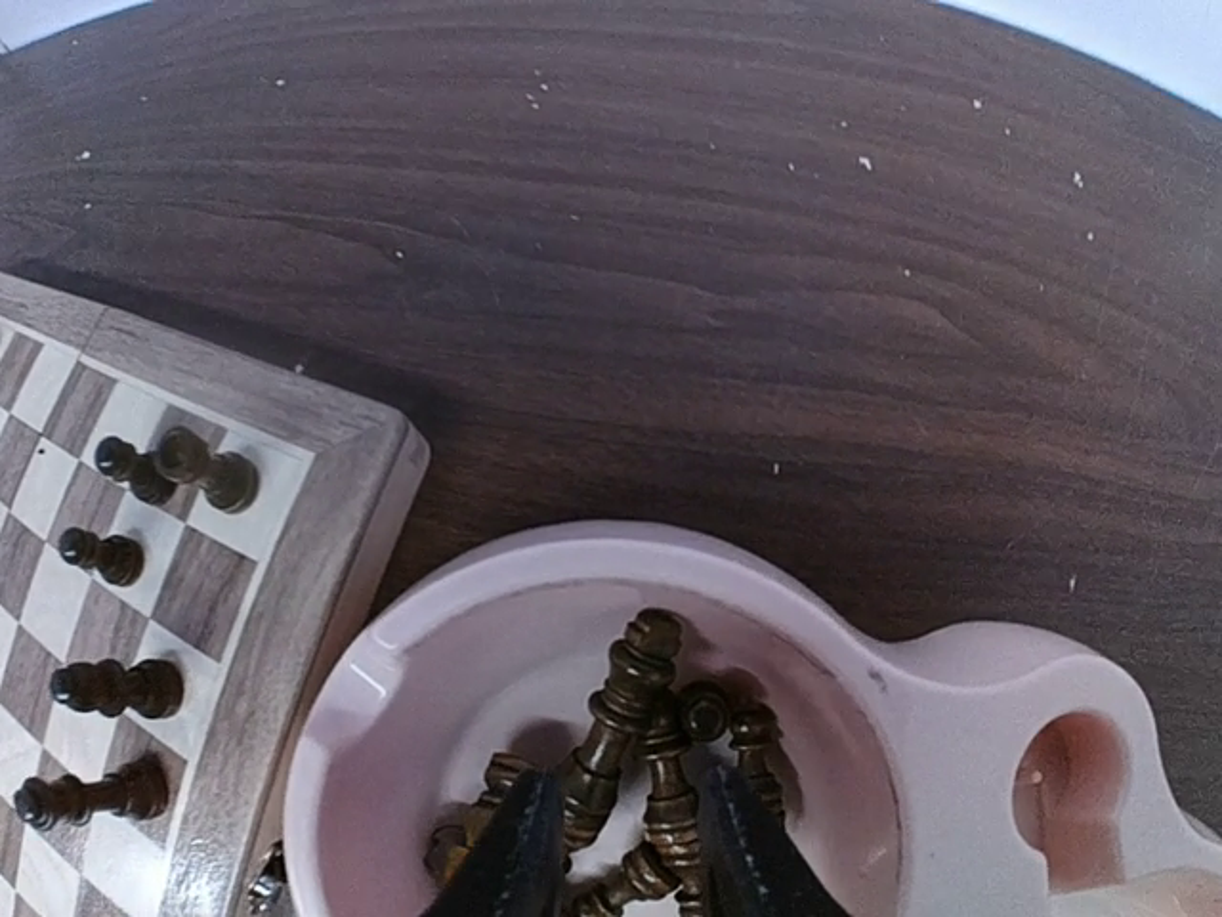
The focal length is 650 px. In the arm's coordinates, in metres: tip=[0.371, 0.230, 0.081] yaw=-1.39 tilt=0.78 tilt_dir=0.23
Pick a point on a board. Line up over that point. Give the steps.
Board: pixel (220, 593)
Spot straight below the gripper: (641, 764)
Error right in the image ≈ -0.113 m
Error up in the image ≈ 0.038 m
Image right, in the arm's axes = (cos(yaw), sin(yaw)) = (cos(-1.39), sin(-1.39)) = (0.180, -0.984)
Image up, in the arm's axes = (-sin(yaw), cos(yaw)) = (0.984, 0.180)
Move = error right * image right + error up * image up = -0.113 * (0.180, -0.984) + 0.038 * (0.984, 0.180) = (0.017, 0.118) m
Target = tip + move = (0.371, 0.230) + (0.017, 0.118) = (0.388, 0.348) m
Length of the move = sqrt(0.017^2 + 0.118^2) = 0.119 m
Lined up already (within 0.02 m)? 0.119 >= 0.02, so no
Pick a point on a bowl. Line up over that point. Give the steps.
Bowl: pixel (573, 554)
Spot straight below the gripper: (641, 764)
Error right in the image ≈ -0.011 m
Error up in the image ≈ 0.046 m
Image right, in the arm's axes = (cos(yaw), sin(yaw)) = (cos(-1.39), sin(-1.39)) = (0.180, -0.984)
Image up, in the arm's axes = (-sin(yaw), cos(yaw)) = (0.984, 0.180)
Move = error right * image right + error up * image up = -0.011 * (0.180, -0.984) + 0.046 * (0.984, 0.180) = (0.043, 0.019) m
Target = tip + move = (0.371, 0.230) + (0.043, 0.019) = (0.414, 0.249) m
Length of the move = sqrt(0.043^2 + 0.019^2) = 0.047 m
Lined up already (within 0.02 m)? 0.047 >= 0.02, so no
